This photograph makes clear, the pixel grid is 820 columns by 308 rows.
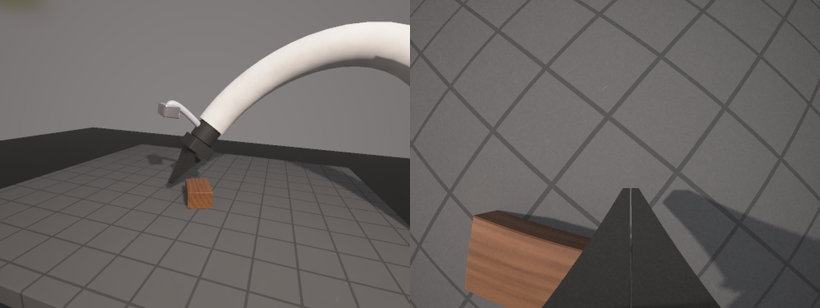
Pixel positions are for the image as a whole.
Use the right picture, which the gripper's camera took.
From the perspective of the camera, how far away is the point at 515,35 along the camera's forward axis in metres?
0.18

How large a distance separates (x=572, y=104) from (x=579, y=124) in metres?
0.01

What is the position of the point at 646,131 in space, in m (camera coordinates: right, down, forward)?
(0.021, -0.015, 0.176)

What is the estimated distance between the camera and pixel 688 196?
171mm

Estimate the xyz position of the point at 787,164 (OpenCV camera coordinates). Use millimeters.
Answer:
(131, 8, 172)

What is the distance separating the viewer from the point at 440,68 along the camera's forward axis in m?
0.18

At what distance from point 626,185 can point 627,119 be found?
0.04 metres

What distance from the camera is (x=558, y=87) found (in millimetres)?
180

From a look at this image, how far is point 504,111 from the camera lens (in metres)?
0.18

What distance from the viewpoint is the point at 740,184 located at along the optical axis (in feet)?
0.56

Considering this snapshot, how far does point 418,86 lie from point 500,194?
0.416 ft

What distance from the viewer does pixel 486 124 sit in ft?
0.58

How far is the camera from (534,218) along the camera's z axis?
17.0 cm

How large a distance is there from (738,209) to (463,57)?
245mm

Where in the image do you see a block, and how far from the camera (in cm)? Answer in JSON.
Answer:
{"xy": [518, 259], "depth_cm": 13.4}
